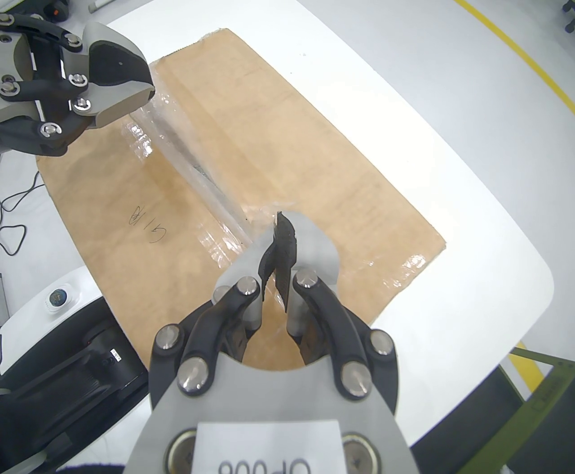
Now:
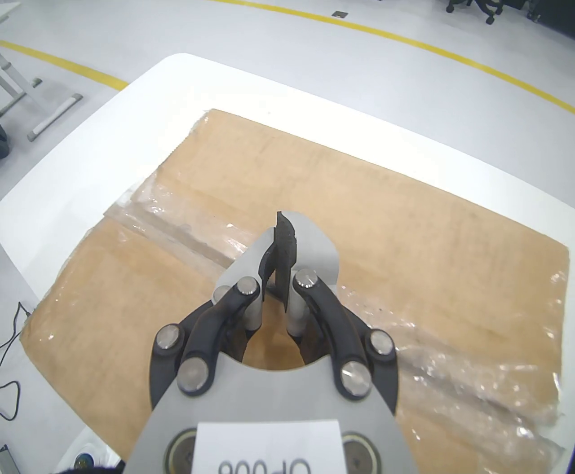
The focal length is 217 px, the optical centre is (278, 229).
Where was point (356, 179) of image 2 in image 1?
[306, 122]
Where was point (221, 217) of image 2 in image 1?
[191, 113]
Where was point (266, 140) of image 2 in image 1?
[254, 66]
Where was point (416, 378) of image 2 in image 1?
hidden
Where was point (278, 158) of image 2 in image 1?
[255, 84]
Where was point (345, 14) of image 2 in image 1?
out of view
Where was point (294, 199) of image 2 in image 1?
[249, 119]
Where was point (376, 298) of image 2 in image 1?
[267, 206]
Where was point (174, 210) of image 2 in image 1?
[160, 96]
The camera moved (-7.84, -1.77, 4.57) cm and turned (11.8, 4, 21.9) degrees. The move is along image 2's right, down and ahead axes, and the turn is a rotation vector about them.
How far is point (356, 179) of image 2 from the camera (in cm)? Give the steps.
In image 1: (306, 122)
Lens distortion: small
Without the rotation = (306, 122) rotated by (-11.8, -4, -21.9) degrees = (259, 173)
Parallax in x = 259 - 356 = -97 px
Pixels from centre = 259 - 278 = -19 px
Depth = (focal length * move right - pixels from centre * move ahead) / parallax = (217 * (-7.84) - (-19) * 4.57) / (-97) = (-1701.28 - (-86.83)) / (-97) = -1614.45 / (-97) = 16.6 cm
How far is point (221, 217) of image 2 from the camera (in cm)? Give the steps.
In image 1: (191, 113)
Lens distortion: small
Without the rotation = (191, 113) rotated by (-11.8, -4, -21.9) degrees = (152, 202)
Parallax in x = 152 - 221 = -69 px
Pixels from centre = 152 - 278 = -126 px
Depth = (focal length * move right - pixels from centre * move ahead) / parallax = (217 * (-7.84) - (-126) * 4.57) / (-69) = (-1701.28 - (-575.82)) / (-69) = -1125.46 / (-69) = 16.3 cm
